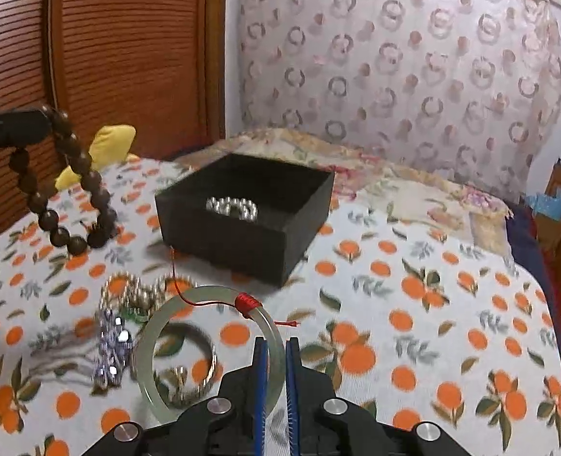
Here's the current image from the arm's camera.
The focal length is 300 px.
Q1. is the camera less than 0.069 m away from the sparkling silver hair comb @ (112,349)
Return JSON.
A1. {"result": false}

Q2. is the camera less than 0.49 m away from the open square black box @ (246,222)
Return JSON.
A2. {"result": true}

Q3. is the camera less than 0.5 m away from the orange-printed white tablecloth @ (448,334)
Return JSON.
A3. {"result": true}

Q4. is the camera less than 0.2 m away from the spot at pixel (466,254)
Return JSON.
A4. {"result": false}

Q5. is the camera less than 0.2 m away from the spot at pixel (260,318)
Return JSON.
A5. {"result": true}

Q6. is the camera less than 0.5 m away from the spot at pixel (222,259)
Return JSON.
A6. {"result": true}

